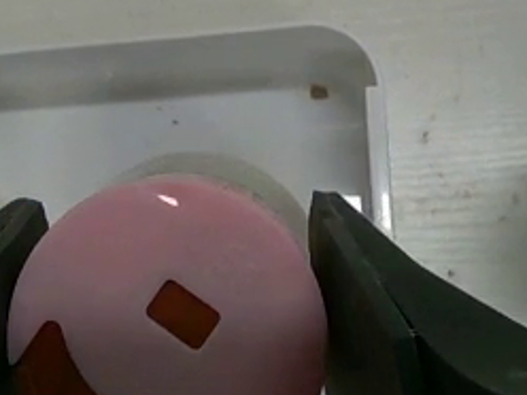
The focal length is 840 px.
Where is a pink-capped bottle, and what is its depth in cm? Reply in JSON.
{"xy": [168, 340], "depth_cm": 11.1}
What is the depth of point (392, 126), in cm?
25.1
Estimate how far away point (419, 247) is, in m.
0.241
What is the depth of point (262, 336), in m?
0.111
